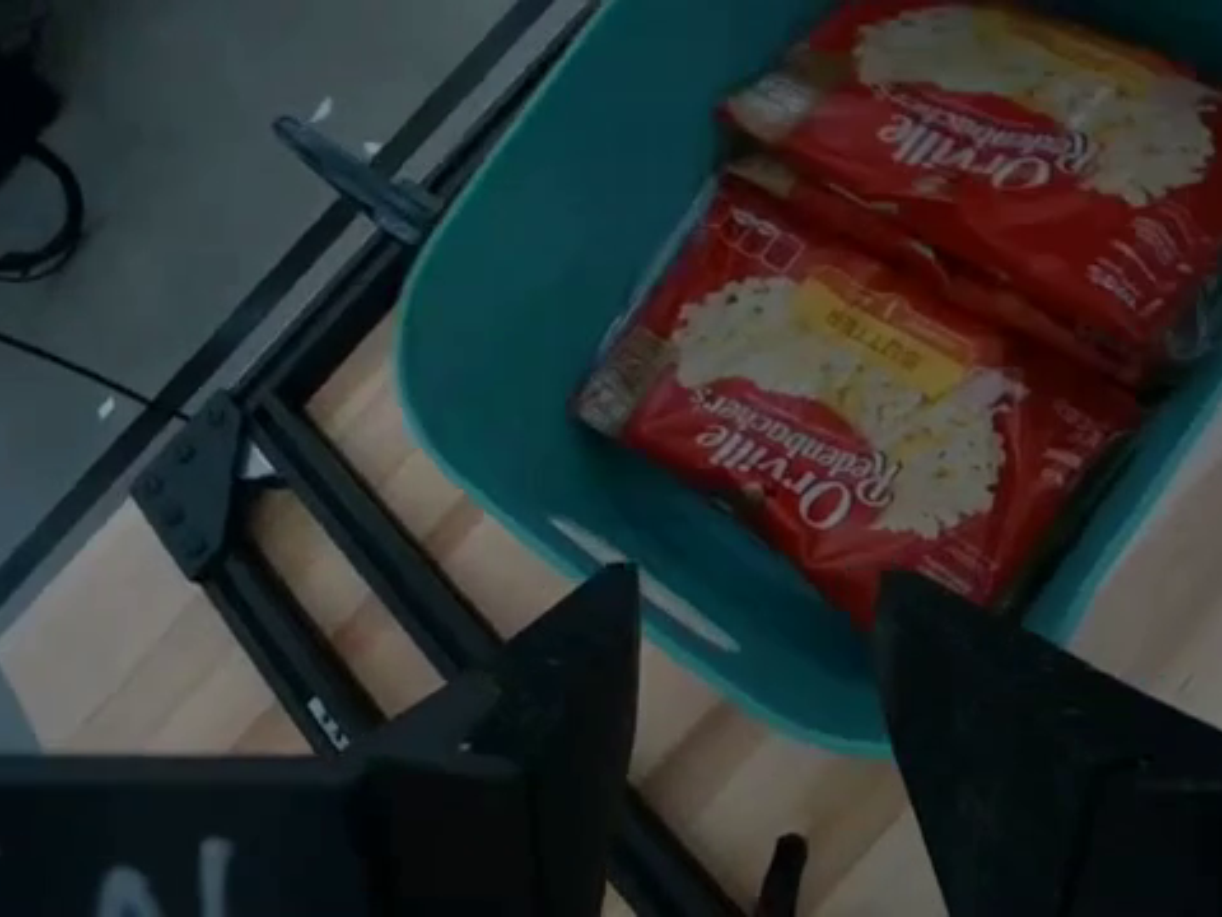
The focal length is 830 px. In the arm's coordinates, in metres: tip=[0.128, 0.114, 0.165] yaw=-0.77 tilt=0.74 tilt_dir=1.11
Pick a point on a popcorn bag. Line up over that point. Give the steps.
Popcorn bag: at (882, 429)
Going straight down, the gripper lands at: (873, 702)
Offset right in the image ~ 0.011 m
Offset up in the image ~ 0.079 m
Image right, in the arm's axes = (cos(yaw), sin(yaw)) = (cos(-0.77), sin(-0.77)) = (0.718, -0.696)
Image up, in the arm's axes = (-sin(yaw), cos(yaw)) = (0.696, 0.718)
Move = offset right * image right + offset up * image up = 0.011 * (0.718, -0.696) + 0.079 * (0.696, 0.718) = (0.063, 0.049) m
New position = tip + move = (0.128, 0.114) + (0.063, 0.049) = (0.191, 0.163) m
Length of the move = sqrt(0.063**2 + 0.049**2) = 0.080 m
Already lined up (within 0.02 m)? 0.080 >= 0.02, so no
